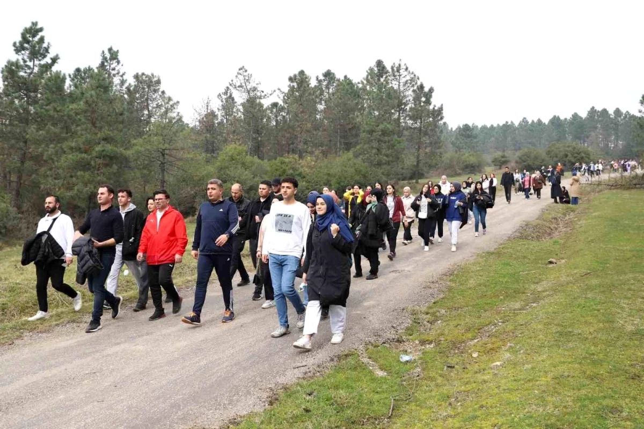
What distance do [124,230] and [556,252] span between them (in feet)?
36.2

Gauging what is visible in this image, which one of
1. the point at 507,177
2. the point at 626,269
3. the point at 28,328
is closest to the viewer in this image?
the point at 28,328

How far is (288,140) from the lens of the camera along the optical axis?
54875 millimetres

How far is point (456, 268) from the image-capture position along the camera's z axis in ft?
35.6

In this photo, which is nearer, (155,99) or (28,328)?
(28,328)

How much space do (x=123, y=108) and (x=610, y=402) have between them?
113 ft

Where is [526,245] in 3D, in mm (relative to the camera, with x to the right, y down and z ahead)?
(6088, 912, 13664)

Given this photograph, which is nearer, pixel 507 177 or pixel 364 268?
pixel 364 268

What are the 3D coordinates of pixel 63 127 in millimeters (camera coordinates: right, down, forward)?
(-17153, -5759, 30359)

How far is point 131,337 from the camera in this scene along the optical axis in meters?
6.55

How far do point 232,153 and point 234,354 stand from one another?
3501 centimetres

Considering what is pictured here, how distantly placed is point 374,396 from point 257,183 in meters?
33.0

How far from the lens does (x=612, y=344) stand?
17.4 feet

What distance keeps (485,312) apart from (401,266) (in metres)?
3.94

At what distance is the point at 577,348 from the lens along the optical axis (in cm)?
518

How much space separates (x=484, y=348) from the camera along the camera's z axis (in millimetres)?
5727

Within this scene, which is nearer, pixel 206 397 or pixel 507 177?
pixel 206 397

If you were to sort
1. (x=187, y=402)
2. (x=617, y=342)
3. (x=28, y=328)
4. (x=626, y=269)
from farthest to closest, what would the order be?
(x=626, y=269), (x=28, y=328), (x=617, y=342), (x=187, y=402)

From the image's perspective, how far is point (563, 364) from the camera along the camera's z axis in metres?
4.73

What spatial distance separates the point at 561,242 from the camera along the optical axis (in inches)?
560

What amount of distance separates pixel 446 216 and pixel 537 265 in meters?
3.08

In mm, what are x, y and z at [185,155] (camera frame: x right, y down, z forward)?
(-10775, -4615, 36156)

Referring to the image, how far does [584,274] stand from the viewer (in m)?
9.23
